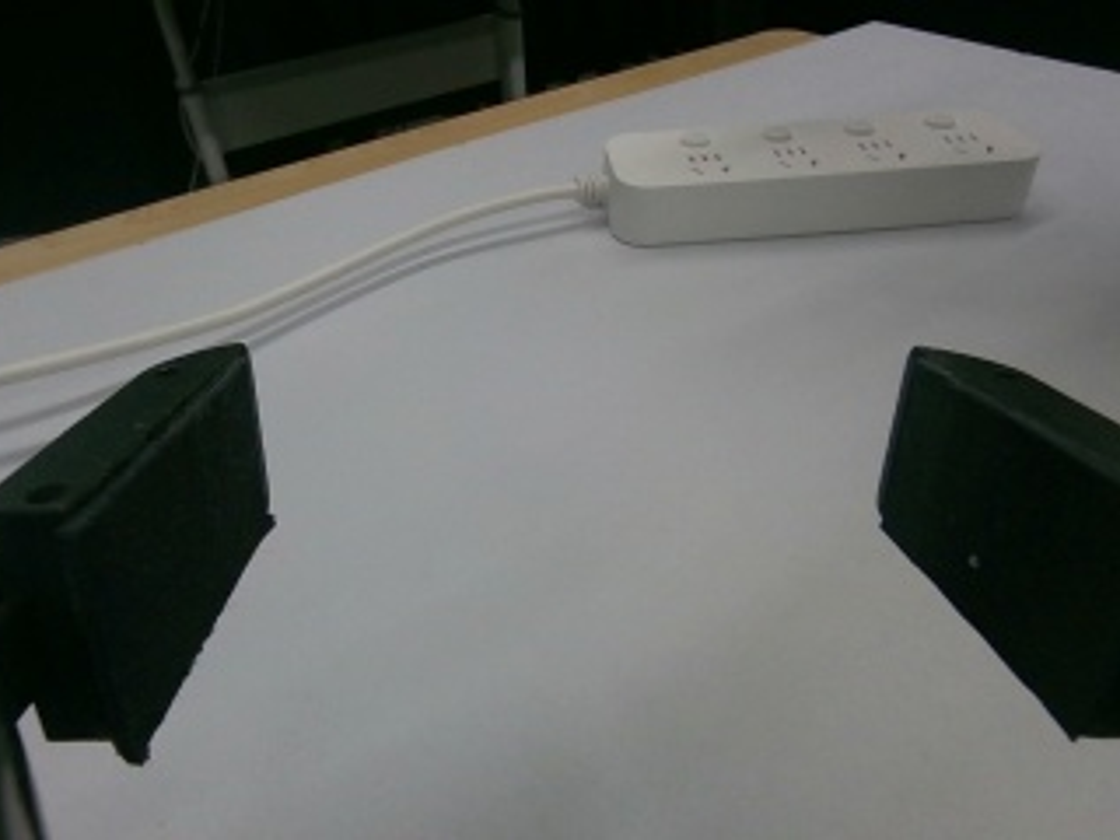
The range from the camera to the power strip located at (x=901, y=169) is 34.8 centimetres.
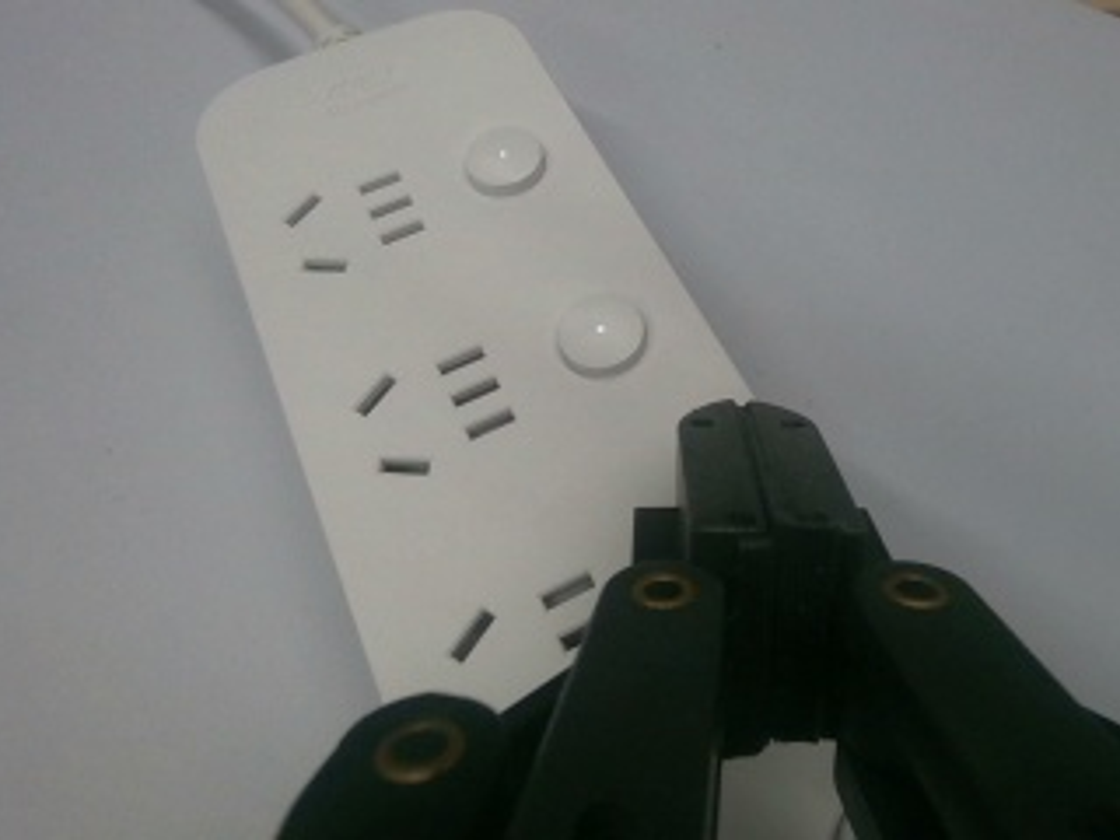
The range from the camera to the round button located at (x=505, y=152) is 13.6 centimetres.
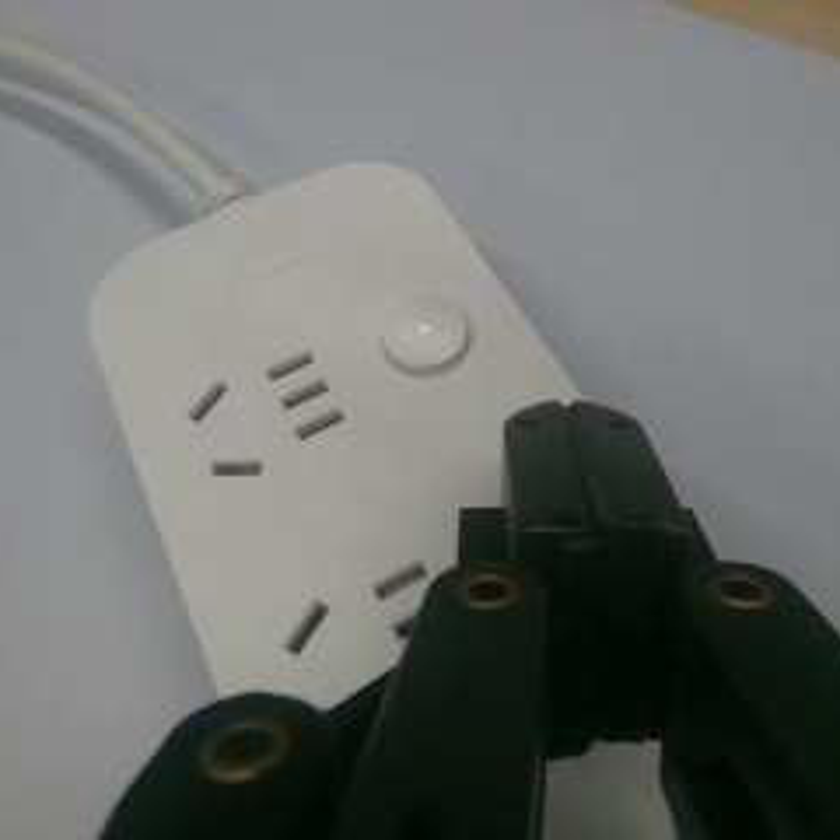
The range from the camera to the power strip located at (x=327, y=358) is 12.4 centimetres.
